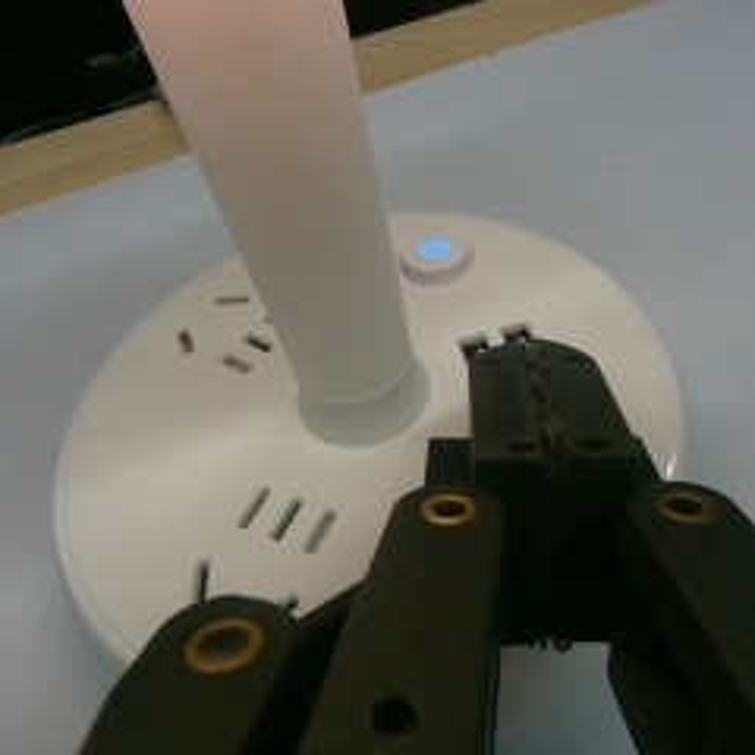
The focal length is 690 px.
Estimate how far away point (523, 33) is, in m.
0.299
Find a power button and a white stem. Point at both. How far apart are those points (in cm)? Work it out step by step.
Power button: at (435, 250), depth ~ 14.8 cm
White stem: at (281, 202), depth ~ 8.3 cm
Offset across the image ~ 1.7 cm
Depth offset = 14.8 - 8.3 = 6.5 cm
Total distance = sqrt(offset across the image**2 + depth offset**2) = sqrt(1.7**2 + 6.5**2) = 6.7 cm
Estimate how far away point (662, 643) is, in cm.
6.6
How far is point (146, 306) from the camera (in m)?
0.193
